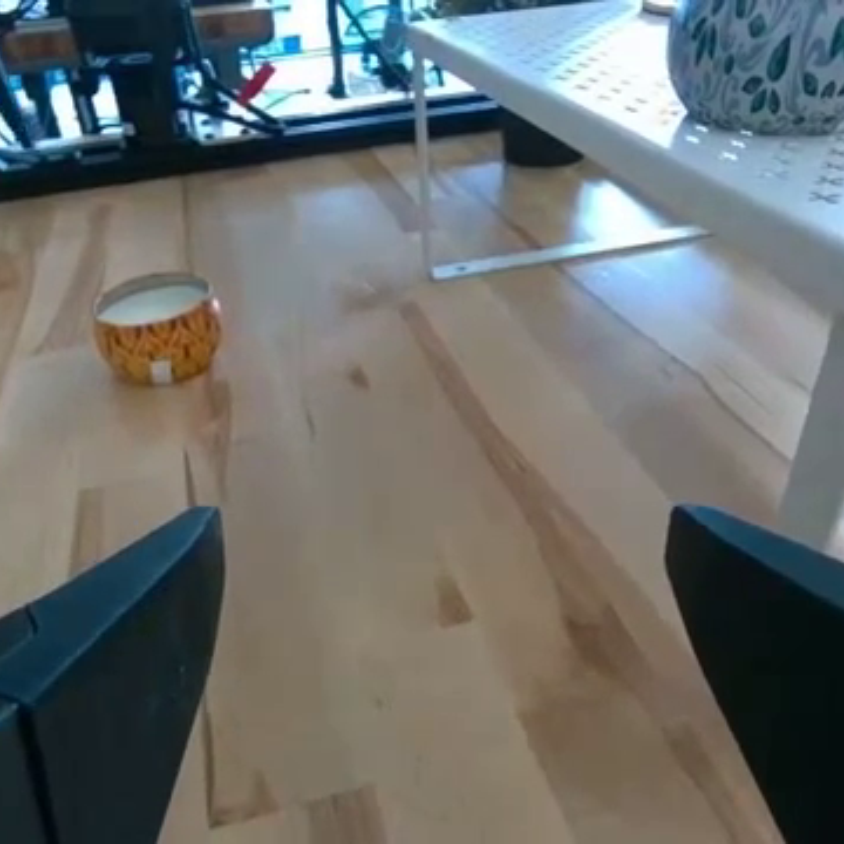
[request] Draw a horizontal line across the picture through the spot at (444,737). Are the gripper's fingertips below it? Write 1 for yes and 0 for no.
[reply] 0.
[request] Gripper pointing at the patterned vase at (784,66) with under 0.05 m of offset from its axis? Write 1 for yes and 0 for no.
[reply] 0
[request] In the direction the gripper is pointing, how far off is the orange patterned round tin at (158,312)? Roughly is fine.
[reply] 0.28 m.
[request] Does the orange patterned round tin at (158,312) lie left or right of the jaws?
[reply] Left.
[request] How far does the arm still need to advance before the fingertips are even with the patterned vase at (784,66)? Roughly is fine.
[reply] 0.10 m.
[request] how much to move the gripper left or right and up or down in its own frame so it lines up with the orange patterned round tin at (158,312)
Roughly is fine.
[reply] 0.13 m to the left / 0.03 m down.
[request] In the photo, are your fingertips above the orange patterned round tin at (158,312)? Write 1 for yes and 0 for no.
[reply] 0.
